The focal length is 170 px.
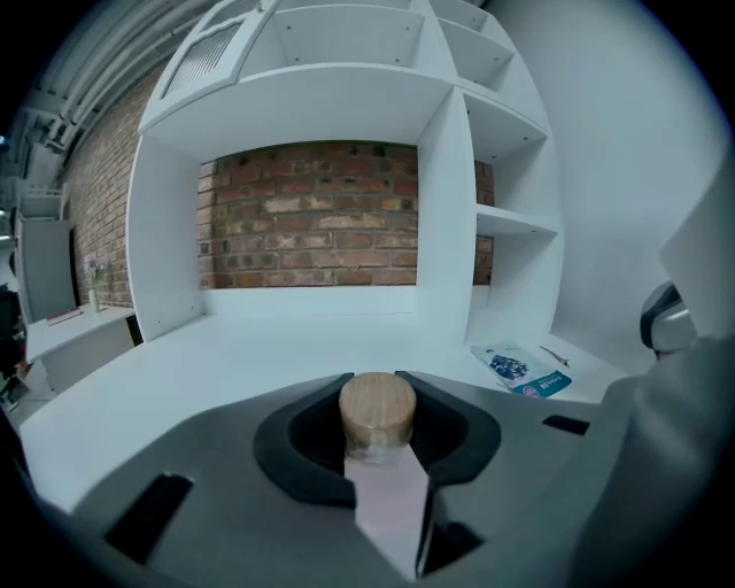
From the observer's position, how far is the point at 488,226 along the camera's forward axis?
34.3cm

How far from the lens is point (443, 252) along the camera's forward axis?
32.5cm

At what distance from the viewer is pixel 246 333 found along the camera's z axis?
1.112 feet

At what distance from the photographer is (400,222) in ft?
1.72

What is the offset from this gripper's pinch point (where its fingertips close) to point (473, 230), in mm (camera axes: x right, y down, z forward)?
(158, -152, 132)

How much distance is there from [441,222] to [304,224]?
39.1cm

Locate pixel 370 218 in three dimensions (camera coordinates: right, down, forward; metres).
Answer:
(0.005, -0.229, 0.514)

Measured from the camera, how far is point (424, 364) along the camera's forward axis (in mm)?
248

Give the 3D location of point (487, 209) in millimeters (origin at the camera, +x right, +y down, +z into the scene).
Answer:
(194, -136, 236)

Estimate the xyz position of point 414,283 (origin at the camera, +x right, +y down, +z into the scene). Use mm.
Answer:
(152, -31, 569)

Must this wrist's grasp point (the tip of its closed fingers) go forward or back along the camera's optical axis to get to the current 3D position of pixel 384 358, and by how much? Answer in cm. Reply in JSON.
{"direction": "forward", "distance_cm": 15.8}

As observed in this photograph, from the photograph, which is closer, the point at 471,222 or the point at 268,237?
the point at 471,222

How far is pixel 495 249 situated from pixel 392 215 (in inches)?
13.76

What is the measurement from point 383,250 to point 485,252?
15.46 inches

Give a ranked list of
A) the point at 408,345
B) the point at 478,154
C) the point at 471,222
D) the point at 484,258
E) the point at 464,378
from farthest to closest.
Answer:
the point at 484,258, the point at 478,154, the point at 408,345, the point at 471,222, the point at 464,378

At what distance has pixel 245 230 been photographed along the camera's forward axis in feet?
1.57

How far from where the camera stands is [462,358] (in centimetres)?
25.5

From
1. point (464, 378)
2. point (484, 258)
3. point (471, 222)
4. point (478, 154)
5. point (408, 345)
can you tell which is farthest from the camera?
point (484, 258)

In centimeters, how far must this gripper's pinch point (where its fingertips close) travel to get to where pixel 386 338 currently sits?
23.4

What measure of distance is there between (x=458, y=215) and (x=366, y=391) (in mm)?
304

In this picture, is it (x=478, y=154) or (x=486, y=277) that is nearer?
(x=478, y=154)

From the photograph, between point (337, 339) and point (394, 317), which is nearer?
point (337, 339)

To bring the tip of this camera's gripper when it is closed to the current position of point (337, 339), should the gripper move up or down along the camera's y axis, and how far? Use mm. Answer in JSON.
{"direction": "down", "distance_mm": 40}

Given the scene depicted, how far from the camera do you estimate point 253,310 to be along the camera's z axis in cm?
44.9

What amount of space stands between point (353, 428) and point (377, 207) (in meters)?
0.55

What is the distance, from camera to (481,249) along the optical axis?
1.863 feet

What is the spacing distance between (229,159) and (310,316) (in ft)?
2.04
